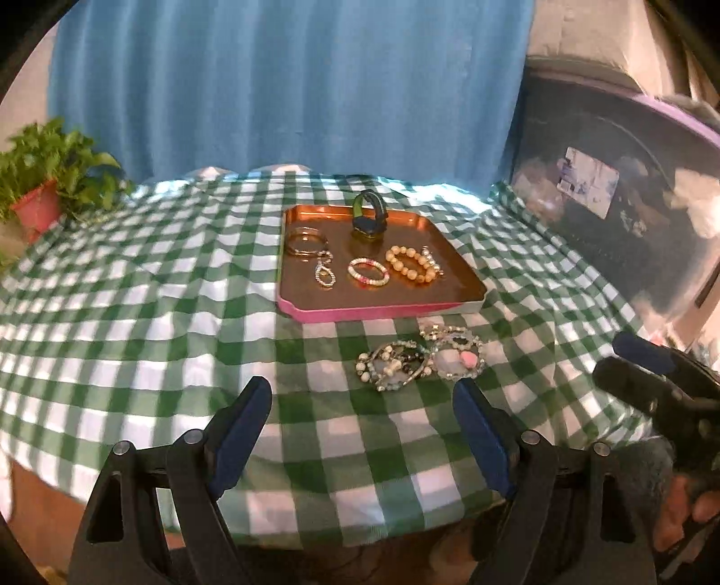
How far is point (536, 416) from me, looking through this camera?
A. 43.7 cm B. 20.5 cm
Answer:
B
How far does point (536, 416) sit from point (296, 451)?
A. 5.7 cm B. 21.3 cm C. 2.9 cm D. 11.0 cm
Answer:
B
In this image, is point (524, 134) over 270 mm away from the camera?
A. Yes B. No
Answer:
A
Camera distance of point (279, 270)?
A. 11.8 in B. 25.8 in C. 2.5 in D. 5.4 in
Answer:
A
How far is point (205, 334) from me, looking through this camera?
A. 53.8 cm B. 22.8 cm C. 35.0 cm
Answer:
B
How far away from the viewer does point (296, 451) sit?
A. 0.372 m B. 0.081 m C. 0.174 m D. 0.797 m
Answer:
C
